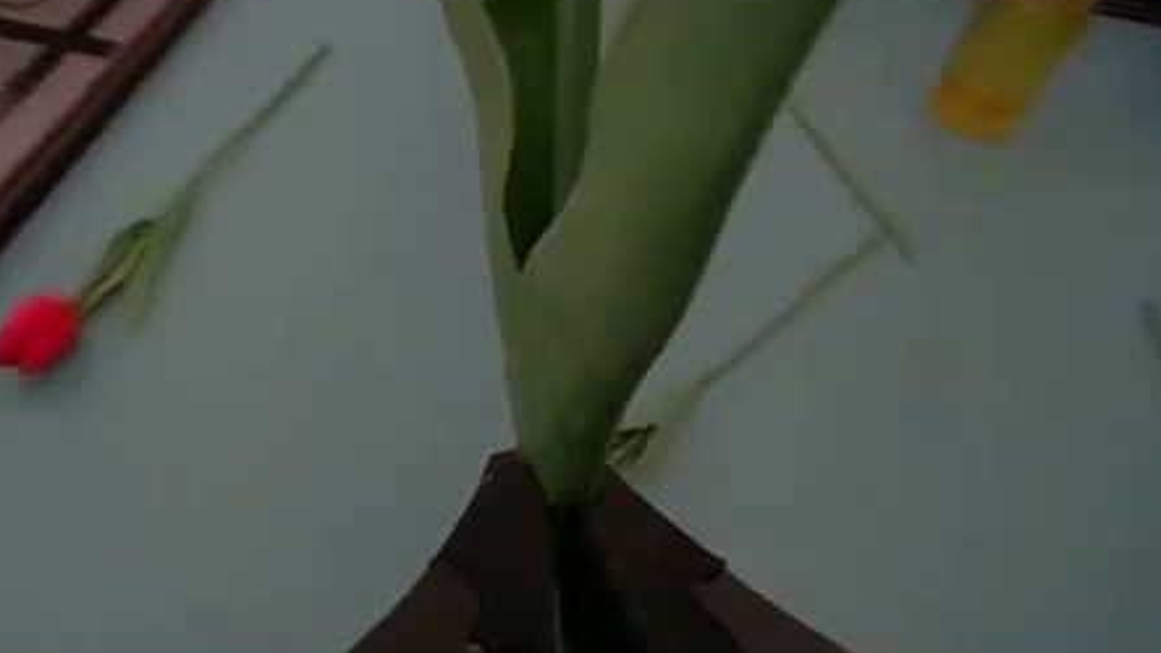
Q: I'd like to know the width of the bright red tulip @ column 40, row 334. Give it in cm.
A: 4.5
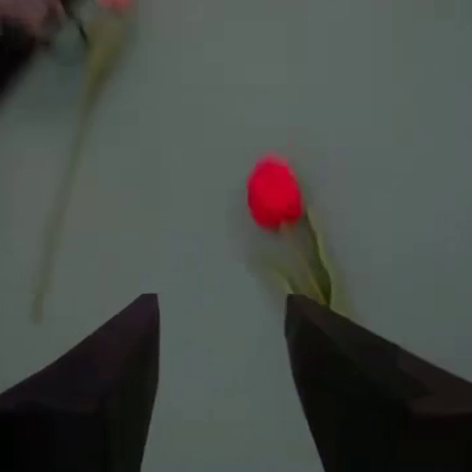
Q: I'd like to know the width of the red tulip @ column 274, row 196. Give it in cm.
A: 3.1
